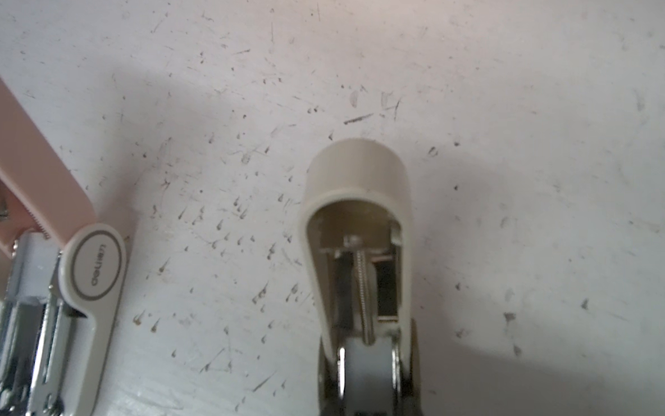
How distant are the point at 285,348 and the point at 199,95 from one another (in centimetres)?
9.9

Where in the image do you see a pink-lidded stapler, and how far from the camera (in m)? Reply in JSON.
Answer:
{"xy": [48, 278], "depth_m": 0.123}

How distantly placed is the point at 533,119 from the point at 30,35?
0.711 ft

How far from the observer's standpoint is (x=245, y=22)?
0.545ft

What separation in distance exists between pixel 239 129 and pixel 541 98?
4.67 inches

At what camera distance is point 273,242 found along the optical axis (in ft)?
0.455

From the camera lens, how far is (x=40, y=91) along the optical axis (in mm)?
170

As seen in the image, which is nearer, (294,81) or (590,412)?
(590,412)

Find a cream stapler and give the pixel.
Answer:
(359,202)

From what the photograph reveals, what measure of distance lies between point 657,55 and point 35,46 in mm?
261

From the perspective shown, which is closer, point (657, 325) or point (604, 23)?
point (657, 325)

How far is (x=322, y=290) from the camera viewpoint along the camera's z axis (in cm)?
8.4

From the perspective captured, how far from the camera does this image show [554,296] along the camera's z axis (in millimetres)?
120

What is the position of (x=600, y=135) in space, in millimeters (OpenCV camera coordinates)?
(101, -26, 132)

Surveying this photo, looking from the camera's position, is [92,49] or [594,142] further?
[92,49]

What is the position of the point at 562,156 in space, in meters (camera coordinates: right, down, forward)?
(0.085, -0.018, 0.132)

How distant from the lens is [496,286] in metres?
0.124

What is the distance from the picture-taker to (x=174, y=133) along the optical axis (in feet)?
0.512

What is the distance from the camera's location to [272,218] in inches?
5.55
